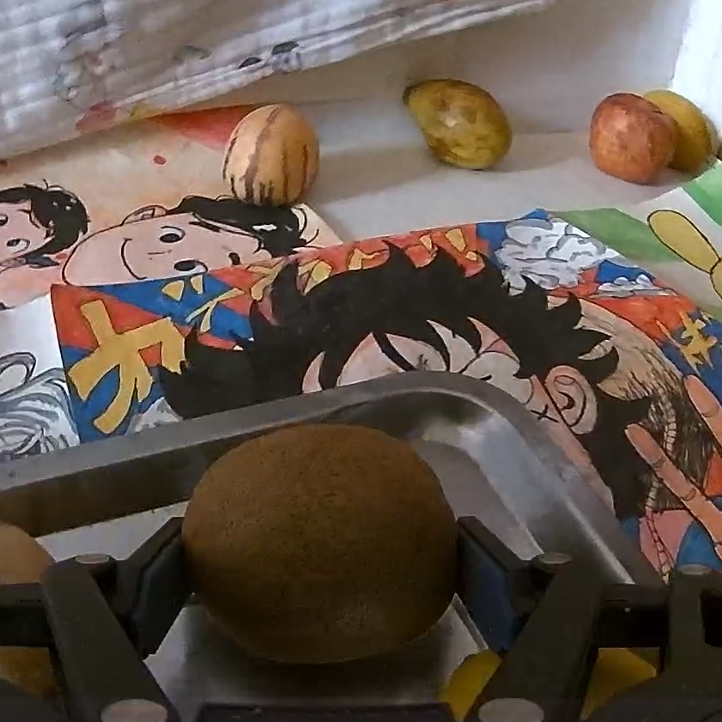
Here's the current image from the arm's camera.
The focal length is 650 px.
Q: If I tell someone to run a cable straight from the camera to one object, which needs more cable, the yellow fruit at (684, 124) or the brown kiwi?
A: the yellow fruit
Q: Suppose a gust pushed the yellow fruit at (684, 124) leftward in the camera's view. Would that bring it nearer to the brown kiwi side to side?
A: yes
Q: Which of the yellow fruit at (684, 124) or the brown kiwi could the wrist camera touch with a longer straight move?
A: the yellow fruit
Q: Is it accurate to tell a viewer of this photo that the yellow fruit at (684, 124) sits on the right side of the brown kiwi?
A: yes
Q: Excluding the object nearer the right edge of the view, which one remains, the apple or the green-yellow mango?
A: the green-yellow mango
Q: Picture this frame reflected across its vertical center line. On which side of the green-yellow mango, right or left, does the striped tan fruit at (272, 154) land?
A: right
